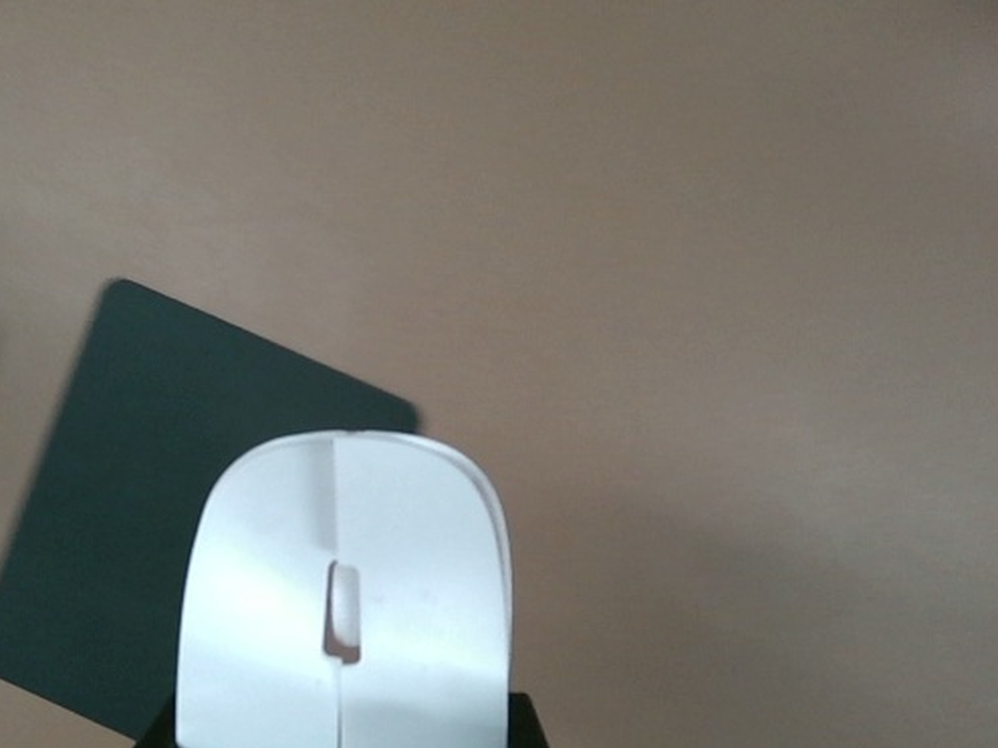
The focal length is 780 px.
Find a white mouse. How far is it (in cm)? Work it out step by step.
Position in the image: (347, 611)
Endpoints: (178, 683), (507, 683)
Span in pixels = 507 - 178 = 329 px
True span ≈ 5.7 cm
Depth = focal length · true span / span in pixels = 780 · 5.7 / 329 = 13.5 cm
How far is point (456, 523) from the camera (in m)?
0.132
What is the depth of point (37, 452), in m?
0.377
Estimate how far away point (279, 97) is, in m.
0.354
